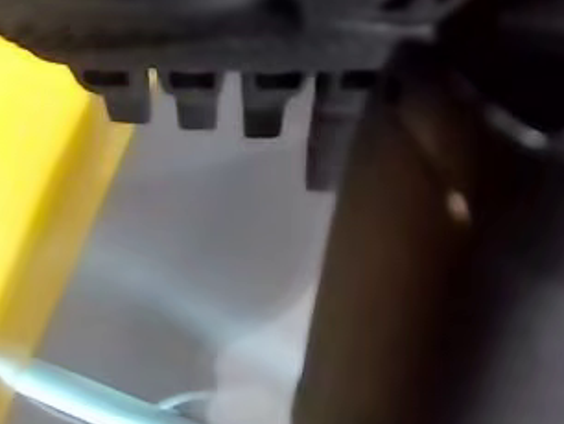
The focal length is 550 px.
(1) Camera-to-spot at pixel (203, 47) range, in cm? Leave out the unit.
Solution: 6.6
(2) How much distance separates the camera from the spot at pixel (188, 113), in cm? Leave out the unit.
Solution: 12.8
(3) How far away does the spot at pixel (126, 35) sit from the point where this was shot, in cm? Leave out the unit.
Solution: 6.2
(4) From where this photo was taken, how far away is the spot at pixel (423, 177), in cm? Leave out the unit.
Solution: 5.0
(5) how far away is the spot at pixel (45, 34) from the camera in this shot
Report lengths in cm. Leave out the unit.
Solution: 6.2
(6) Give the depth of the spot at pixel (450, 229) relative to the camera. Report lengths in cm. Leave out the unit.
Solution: 4.8
